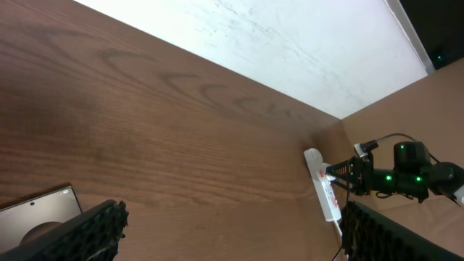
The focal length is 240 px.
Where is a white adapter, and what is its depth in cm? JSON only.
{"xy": [316, 165], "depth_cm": 67.9}
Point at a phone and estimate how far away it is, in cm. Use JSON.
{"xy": [31, 217], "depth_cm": 24.1}
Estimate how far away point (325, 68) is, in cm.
72.6
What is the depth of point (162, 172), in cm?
37.4
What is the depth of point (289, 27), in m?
0.555
